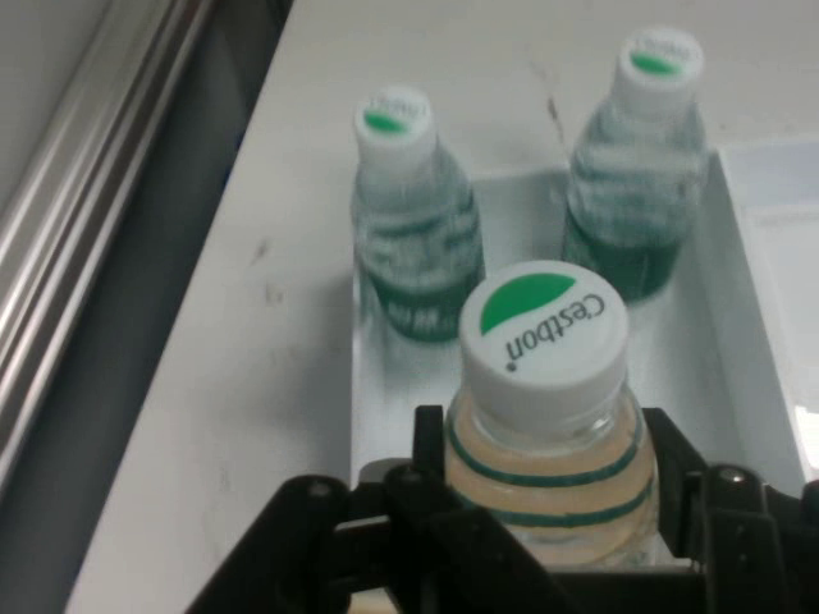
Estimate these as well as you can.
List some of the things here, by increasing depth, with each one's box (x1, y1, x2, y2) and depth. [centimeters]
1. white tray: [699, 139, 819, 480], 36.4 cm
2. white tray: [351, 154, 810, 494], 43.0 cm

